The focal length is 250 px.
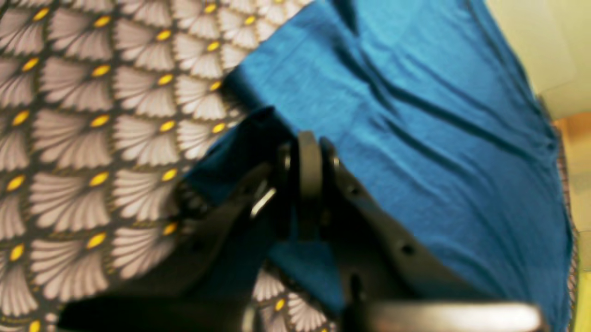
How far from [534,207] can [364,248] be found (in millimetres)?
506

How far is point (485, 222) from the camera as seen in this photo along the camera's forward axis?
30.3 centimetres

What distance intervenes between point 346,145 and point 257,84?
82 mm

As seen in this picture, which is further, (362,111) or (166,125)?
(362,111)

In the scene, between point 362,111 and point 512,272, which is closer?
point 362,111

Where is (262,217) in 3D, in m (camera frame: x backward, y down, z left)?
(-0.084, 0.016, 0.013)

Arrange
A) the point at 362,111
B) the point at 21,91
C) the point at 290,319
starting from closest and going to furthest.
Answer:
the point at 21,91 → the point at 290,319 → the point at 362,111

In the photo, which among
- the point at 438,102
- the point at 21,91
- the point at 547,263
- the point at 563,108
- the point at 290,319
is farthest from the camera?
the point at 563,108

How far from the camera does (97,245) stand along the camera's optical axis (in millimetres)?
109

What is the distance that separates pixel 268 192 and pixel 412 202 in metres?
0.186

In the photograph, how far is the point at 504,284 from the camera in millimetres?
298

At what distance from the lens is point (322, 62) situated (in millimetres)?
211

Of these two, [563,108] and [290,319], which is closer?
[290,319]

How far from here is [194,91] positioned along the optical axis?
0.150 meters

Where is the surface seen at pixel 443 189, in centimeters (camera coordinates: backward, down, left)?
(-26.3, 2.2, -15.1)

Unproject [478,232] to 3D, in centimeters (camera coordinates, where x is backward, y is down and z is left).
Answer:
(-28.6, 7.4, -20.4)

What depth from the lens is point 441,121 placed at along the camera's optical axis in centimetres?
29.7

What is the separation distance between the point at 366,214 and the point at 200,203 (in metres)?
0.094

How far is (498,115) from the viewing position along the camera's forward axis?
40.5cm

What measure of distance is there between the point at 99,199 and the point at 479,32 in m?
0.593

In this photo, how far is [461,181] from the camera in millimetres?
289

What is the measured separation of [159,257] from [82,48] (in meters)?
0.111

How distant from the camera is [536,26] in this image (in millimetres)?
542
